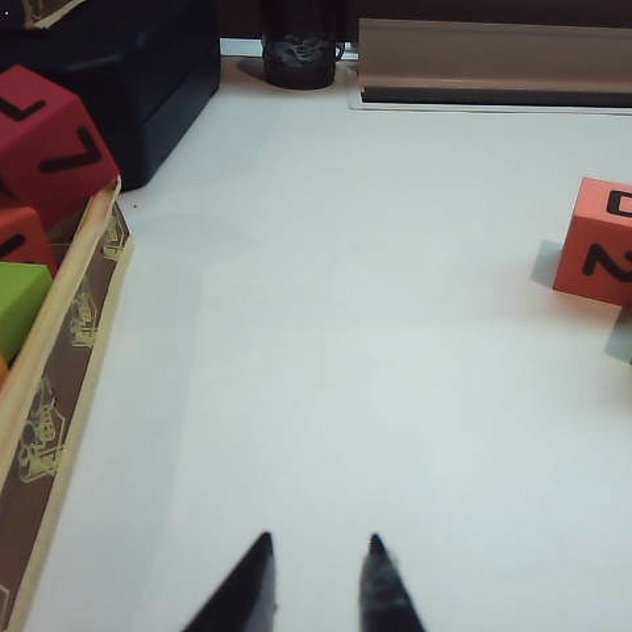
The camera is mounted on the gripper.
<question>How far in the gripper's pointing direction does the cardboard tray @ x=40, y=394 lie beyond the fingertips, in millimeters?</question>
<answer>112 mm forward.</answer>
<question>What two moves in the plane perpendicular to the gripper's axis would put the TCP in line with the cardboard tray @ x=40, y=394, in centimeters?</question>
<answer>It's 11.5 cm to the left and 5.1 cm down in the gripper's frame.</answer>
